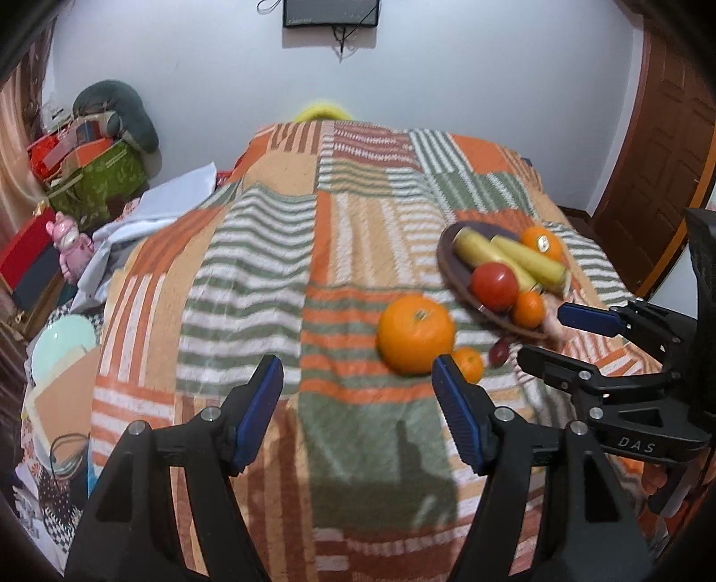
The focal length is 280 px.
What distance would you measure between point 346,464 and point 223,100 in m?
1.44

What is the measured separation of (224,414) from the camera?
73mm

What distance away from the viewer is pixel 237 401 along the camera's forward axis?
0.08 meters

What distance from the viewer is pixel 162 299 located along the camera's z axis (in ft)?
0.69

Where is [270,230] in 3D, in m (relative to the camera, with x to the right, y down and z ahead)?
(-0.104, -0.068, 0.307)

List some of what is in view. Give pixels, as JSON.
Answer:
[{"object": "brown wooden door", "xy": [662, 134]}]

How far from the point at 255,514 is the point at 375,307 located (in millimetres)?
202

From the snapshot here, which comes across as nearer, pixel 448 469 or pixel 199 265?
pixel 448 469

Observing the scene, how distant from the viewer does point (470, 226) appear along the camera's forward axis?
0.34 metres

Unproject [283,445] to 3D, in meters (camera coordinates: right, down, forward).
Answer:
(-0.052, 0.107, 0.161)

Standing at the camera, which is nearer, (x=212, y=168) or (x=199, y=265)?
(x=199, y=265)

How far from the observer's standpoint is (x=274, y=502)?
13.5cm

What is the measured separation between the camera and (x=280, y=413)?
0.556ft

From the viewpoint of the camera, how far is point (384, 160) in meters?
0.48

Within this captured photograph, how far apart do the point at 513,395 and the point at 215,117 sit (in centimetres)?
148.7

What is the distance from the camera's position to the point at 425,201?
400mm

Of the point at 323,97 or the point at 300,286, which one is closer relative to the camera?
the point at 300,286

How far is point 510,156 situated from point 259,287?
24.86 inches
